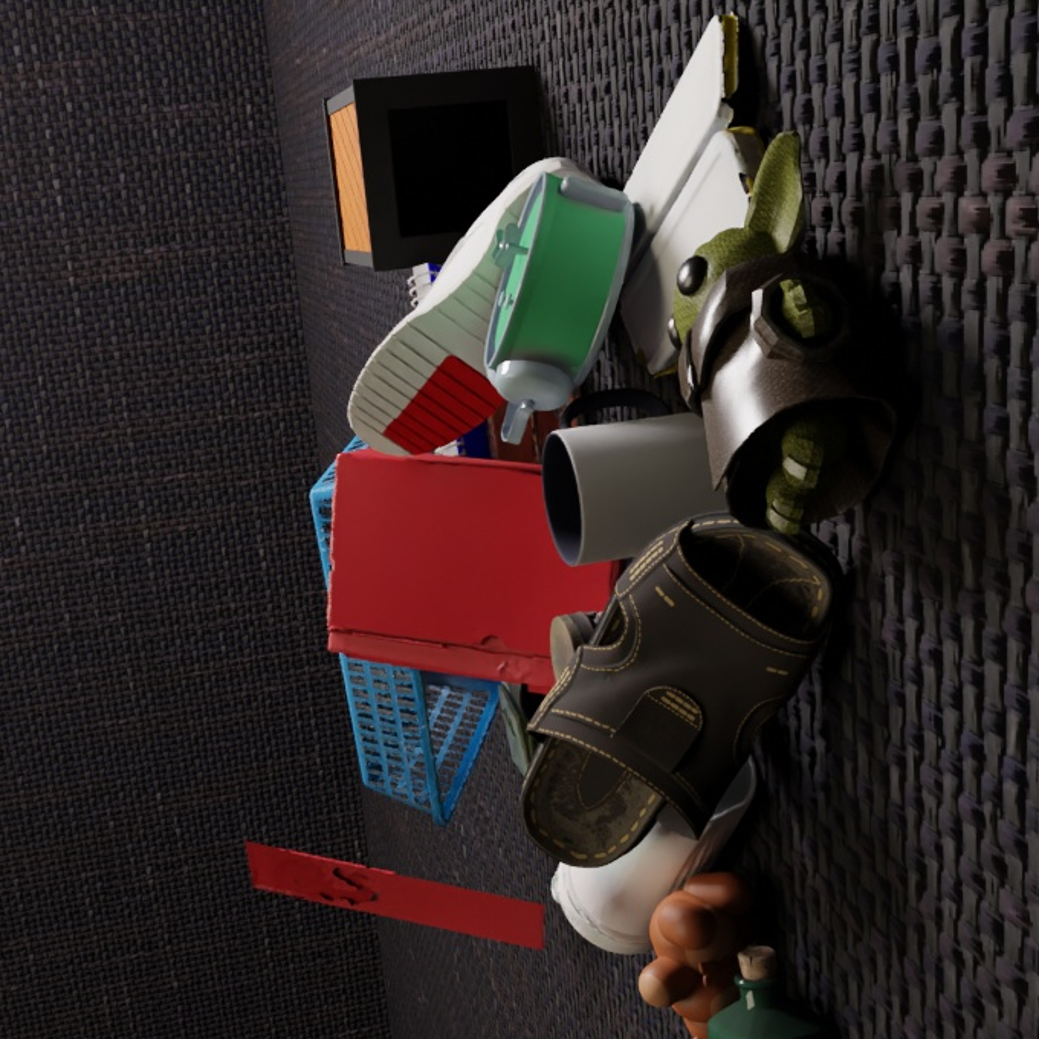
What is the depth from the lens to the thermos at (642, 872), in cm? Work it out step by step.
Opposite edges: (551, 893), (757, 780)
True size parallel to the image plane ≈ 15.3 cm
Size in pixels = √((757 − 551)² + (893 − 780)²) = 235 px
Focal length ≈ 1400 px
Depth = focal length × true size ÷ size in pixels = 1400 × 15.3 ÷ 235 = 91.1 cm
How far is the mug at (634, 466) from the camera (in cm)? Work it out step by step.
Opposite edges: (543, 497), (723, 498)
True size parallel to the image plane ≈ 10.6 cm
Size in pixels = √((723 − 543)² + (498 − 497)²) = 180 px
Depth = focal length × true size ÷ size in pixels = 1400 × 10.6 ÷ 180 = 82.4 cm
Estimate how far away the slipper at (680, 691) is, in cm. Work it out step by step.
Opposite edges: (779, 533), (558, 862)
True size parallel to the image plane ≈ 20.9 cm
Size in pixels = √((779 − 558)² + (862 − 533)²) = 396 px
Depth = focal length × true size ÷ size in pixels = 1400 × 20.9 ÷ 396 = 73.9 cm
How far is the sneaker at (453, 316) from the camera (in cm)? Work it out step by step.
Opposite edges: (590, 175), (378, 451)
True size parallel to the image plane ≈ 24.1 cm
Size in pixels = √((590 − 378)² + (451 − 175)²) = 348 px
Depth = focal length × true size ÷ size in pixels = 1400 × 24.1 ÷ 348 = 97.0 cm
